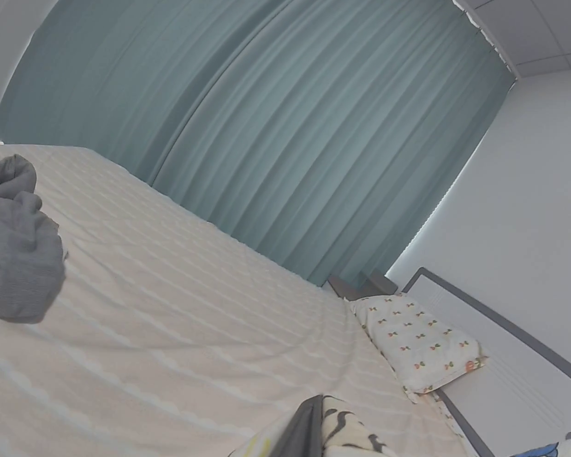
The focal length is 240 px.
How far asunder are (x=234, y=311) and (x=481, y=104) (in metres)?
2.238

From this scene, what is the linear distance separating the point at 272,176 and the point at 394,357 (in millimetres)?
1166

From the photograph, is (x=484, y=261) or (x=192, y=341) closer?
(x=192, y=341)

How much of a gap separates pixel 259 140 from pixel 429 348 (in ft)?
4.532

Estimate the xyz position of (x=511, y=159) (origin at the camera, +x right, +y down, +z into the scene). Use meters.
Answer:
(1.415, -0.532, 1.133)

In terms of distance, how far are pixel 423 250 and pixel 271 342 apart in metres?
1.334

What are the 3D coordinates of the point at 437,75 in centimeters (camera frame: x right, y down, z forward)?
(102.1, -115.7, 140.1)

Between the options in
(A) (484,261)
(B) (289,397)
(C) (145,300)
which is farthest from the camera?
(A) (484,261)

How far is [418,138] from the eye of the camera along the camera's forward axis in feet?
4.887

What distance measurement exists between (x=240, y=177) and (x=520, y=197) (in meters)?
1.609

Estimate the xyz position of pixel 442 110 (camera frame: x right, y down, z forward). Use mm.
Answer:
(1081, -906, 1452)

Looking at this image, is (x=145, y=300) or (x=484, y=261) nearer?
(x=145, y=300)

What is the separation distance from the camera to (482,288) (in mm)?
887

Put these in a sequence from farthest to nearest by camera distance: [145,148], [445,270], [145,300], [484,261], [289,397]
[145,148] > [445,270] > [484,261] > [145,300] > [289,397]

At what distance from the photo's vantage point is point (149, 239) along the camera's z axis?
2.168 feet

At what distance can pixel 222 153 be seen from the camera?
140.0cm

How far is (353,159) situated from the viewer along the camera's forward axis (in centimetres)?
146.3

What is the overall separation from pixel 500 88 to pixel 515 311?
1.944 meters

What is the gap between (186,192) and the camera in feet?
4.659

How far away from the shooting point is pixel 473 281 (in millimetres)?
954

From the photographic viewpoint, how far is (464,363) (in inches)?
26.15

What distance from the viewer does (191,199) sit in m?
1.432

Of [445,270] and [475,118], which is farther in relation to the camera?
[475,118]
